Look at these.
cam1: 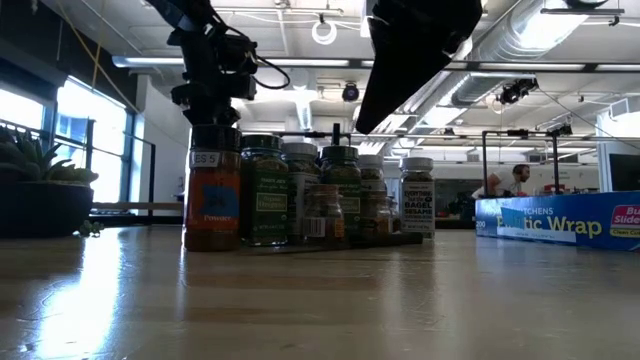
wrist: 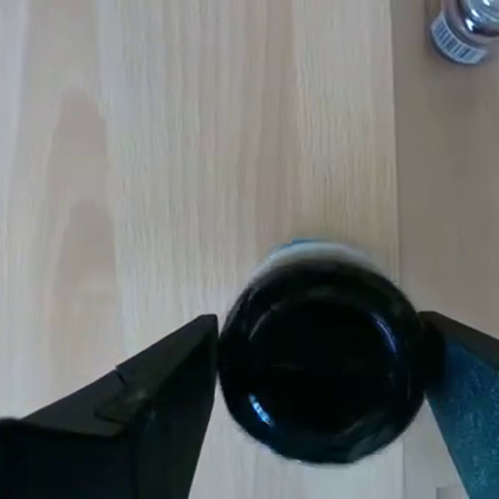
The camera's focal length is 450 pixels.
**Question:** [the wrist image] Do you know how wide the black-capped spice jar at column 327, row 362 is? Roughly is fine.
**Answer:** About 4 centimeters

